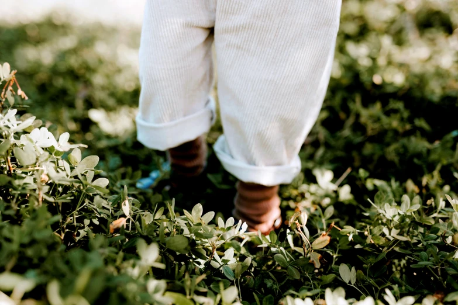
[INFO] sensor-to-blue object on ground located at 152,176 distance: 875 millimeters
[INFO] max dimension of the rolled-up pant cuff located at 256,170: 124 millimeters
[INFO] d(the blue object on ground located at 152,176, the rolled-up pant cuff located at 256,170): 229 millimeters
